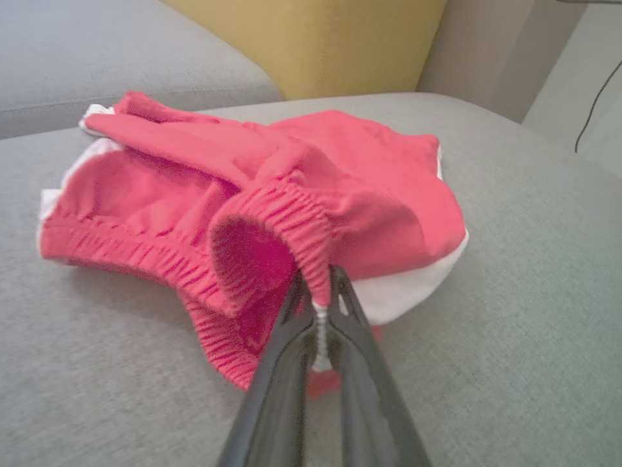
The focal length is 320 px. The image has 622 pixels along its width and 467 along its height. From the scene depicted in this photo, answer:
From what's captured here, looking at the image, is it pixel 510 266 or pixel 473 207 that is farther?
pixel 473 207

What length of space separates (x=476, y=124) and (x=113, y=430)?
0.512 meters

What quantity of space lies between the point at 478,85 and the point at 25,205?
2.274 feet

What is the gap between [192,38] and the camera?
60.9cm

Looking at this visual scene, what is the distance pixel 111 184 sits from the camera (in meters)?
0.174

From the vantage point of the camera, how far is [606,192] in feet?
1.158

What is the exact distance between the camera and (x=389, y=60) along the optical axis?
1.950 feet

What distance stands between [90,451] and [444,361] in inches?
6.31

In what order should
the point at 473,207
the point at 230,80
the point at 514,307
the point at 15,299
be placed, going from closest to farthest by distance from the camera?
1. the point at 15,299
2. the point at 514,307
3. the point at 473,207
4. the point at 230,80

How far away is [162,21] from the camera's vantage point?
66.2 centimetres

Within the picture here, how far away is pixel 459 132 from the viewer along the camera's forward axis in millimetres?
412

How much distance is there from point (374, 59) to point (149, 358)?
605 millimetres

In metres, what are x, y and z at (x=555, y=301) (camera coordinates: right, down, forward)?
(0.169, 0.047, 0.213)

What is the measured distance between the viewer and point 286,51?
0.560m

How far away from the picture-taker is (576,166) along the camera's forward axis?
39.5cm

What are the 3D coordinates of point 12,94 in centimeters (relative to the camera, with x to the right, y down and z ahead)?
(-37.1, -17.2, 37.7)

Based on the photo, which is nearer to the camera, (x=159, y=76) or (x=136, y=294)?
(x=136, y=294)

